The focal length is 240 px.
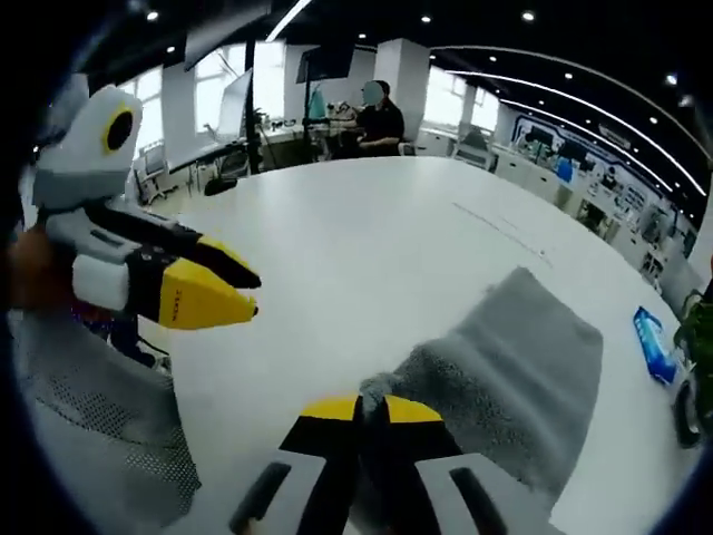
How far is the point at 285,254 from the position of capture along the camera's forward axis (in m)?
0.302

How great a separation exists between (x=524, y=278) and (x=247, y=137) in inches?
35.19

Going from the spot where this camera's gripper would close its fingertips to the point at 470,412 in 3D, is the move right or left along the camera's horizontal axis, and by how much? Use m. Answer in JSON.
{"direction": "right", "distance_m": 0.065}

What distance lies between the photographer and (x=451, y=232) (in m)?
0.382

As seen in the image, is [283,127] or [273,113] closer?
[283,127]

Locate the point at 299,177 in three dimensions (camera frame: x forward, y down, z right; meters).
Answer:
(0.559, -0.285, -0.179)

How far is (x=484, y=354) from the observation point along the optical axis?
184mm

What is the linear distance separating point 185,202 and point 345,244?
509 millimetres

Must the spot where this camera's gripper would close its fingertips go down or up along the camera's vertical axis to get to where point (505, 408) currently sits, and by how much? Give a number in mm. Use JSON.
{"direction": "down", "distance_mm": 39}

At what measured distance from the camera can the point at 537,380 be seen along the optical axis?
16.1 cm

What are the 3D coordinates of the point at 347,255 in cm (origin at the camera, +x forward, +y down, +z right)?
(30.7, -3.9, -2.6)

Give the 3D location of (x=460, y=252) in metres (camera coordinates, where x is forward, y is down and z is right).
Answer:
(0.335, -0.050, 0.142)

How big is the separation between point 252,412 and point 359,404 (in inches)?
4.27

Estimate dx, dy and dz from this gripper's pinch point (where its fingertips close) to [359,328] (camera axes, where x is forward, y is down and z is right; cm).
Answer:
(9.4, -1.4, -1.9)

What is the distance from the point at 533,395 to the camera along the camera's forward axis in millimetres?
149

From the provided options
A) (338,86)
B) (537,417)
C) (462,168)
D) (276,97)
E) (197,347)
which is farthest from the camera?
(338,86)

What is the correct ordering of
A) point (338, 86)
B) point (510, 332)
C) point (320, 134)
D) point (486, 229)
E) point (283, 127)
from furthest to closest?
point (338, 86) > point (283, 127) > point (320, 134) > point (486, 229) > point (510, 332)

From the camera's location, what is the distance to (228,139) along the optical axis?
0.537m

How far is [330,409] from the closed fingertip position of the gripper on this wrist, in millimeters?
47

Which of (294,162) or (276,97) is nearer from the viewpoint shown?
(294,162)

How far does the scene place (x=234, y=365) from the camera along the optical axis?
7.03 inches

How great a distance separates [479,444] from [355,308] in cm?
17.3

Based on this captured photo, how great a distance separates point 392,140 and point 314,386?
6.879ft

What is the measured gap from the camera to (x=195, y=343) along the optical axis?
18.6 centimetres

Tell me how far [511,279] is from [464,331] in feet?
0.442

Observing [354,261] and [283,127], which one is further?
[283,127]

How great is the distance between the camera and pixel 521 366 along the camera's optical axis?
17.5 cm
